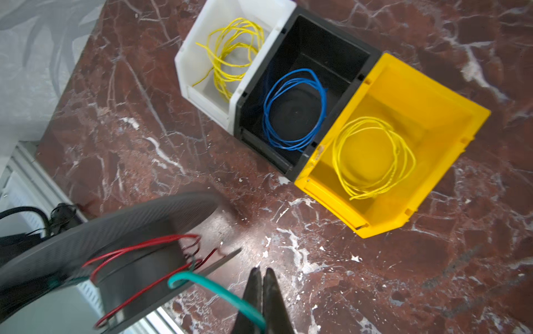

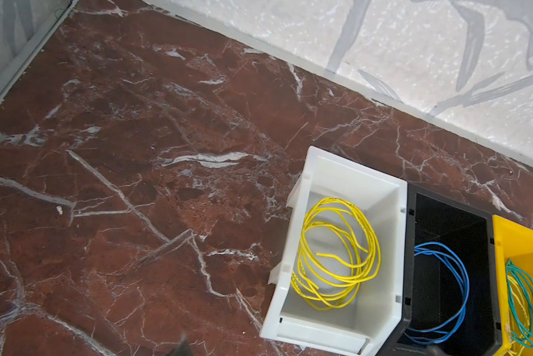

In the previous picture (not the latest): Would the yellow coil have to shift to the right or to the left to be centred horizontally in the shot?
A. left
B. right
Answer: A
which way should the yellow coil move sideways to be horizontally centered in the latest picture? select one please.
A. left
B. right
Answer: A
